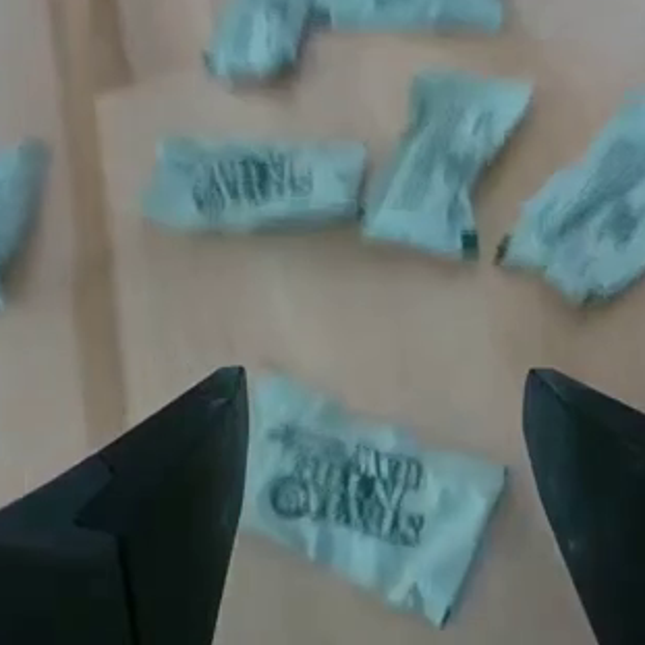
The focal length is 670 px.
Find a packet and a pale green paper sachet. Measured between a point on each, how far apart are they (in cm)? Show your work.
Packet: at (467, 106), depth: about 18.1 cm
Pale green paper sachet: at (374, 502), depth: about 13.7 cm
Offset in the image plane: about 9.7 cm
Depth offset = 18.1 - 13.7 = 4.4 cm
Total distance = sqrt(offset in the image plane^2 + depth offset^2) = sqrt(9.7^2 + 4.4^2) = 10.7 cm
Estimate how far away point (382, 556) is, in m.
0.133
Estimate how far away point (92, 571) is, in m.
0.052
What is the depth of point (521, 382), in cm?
14.8
